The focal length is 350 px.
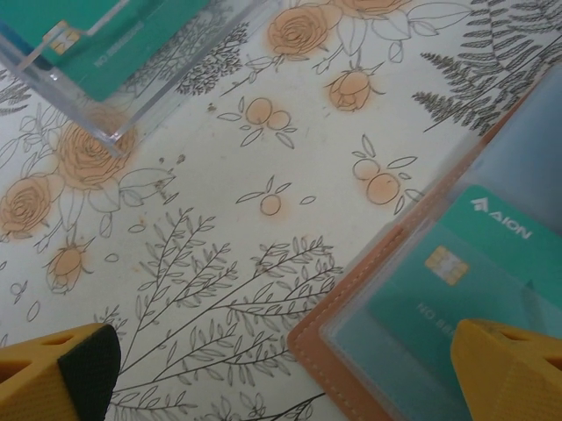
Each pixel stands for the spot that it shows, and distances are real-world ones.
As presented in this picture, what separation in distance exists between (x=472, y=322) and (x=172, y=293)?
0.10 m

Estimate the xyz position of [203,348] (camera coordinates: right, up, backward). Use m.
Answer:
(-0.027, -0.051, -0.127)

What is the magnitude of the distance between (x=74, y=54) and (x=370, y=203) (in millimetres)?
133

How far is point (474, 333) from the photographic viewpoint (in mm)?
84

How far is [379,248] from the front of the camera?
12.5 cm

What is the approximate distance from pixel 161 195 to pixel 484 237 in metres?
0.12

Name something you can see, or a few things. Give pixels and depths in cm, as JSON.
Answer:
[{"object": "teal credit card", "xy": [479, 264], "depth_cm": 10.5}]

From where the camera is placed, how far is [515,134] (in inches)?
4.75

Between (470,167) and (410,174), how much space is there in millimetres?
21

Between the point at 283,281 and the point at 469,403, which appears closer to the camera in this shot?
the point at 469,403

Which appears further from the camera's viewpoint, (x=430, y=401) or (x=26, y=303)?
(x=26, y=303)

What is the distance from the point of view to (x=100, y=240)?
146 millimetres

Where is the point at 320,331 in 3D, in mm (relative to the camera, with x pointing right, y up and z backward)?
(15, -42, -121)

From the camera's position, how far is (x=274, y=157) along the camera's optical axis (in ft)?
0.46

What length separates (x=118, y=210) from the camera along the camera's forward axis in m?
0.15

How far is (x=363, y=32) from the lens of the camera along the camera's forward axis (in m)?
0.15

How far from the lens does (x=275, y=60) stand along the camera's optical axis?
15.3 cm

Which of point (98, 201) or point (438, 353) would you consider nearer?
point (438, 353)
